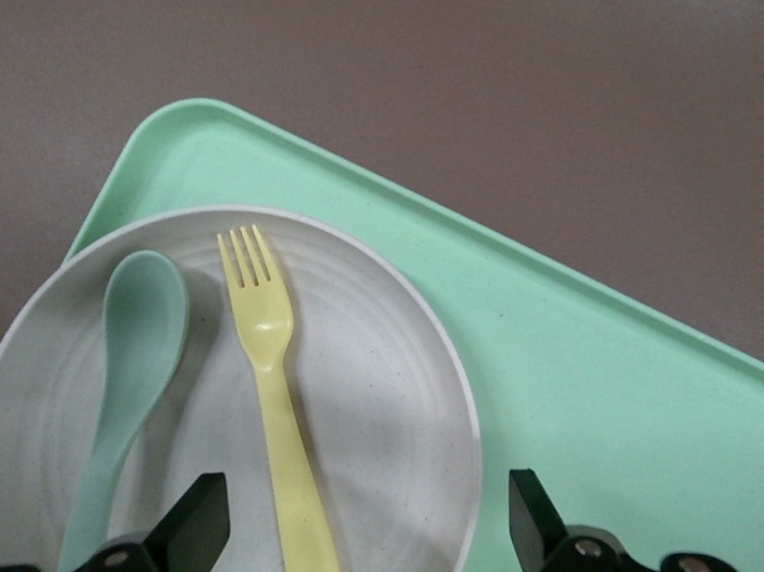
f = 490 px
Prompt: If someone blew on the tray at (659,435) from the side facing the middle of the photo, which way would it drift in the image, right or left?
Response: right

Prompt: Pushing the fork at (260,296) from its right side in the image, would it travel toward the middle or the edge of the photo?
Response: the edge

